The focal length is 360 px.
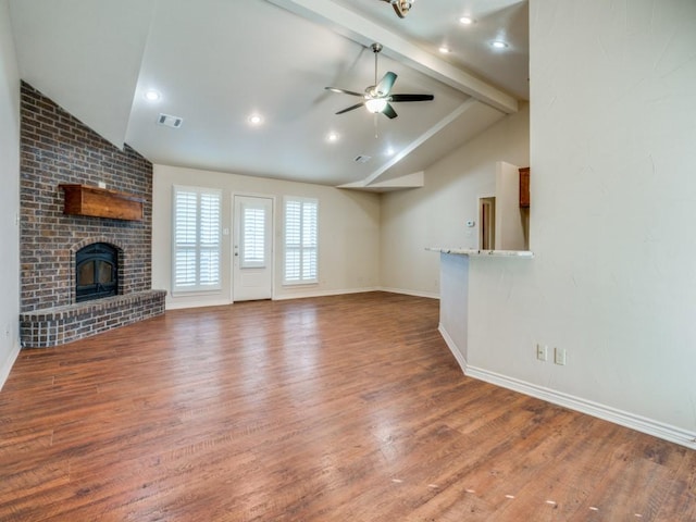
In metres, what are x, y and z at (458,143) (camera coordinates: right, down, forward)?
(2.11, -2.26, 6.82)

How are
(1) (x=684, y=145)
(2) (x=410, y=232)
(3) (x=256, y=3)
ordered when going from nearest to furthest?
(1) (x=684, y=145), (3) (x=256, y=3), (2) (x=410, y=232)

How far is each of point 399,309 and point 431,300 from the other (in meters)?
1.30

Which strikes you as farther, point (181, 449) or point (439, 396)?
point (439, 396)

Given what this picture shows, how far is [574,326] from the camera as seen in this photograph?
8.39 feet

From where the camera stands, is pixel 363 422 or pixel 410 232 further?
pixel 410 232

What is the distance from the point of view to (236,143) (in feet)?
18.6

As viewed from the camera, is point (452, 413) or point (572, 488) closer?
point (572, 488)

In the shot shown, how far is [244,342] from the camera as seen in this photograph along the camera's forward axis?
13.8 ft

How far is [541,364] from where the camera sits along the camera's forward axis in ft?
9.00

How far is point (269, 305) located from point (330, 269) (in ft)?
6.42

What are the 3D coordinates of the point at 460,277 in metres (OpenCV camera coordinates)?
(1.13, 0.17, 3.57)

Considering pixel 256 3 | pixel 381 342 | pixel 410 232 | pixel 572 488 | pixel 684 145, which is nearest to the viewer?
pixel 572 488

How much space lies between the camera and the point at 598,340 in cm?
246

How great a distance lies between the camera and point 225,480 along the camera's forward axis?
5.72 ft

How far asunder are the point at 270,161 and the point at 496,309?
490cm

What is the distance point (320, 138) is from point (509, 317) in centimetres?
425

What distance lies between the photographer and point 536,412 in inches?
98.0

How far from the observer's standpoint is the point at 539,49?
2809 millimetres

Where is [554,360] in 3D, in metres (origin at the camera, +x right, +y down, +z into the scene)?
(1.54, 0.74, 2.67)

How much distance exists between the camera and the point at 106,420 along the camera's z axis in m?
2.33

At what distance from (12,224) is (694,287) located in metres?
5.39

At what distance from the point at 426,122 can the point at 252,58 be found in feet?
10.1
